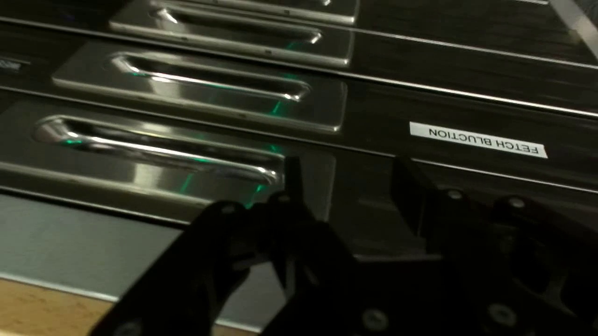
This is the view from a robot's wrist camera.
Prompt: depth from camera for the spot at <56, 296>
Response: roughly 15.4 cm

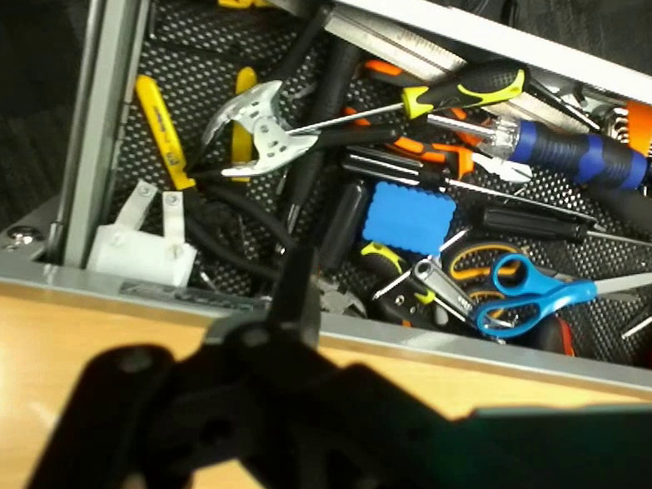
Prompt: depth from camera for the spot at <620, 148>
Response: roughly 51.3 cm

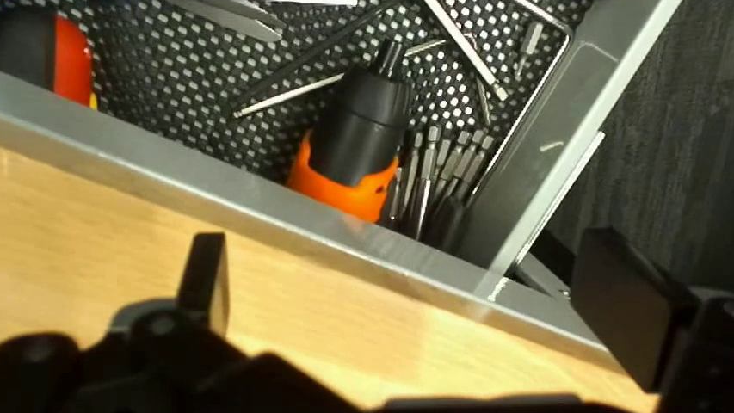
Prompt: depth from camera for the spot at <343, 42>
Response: roughly 40.2 cm

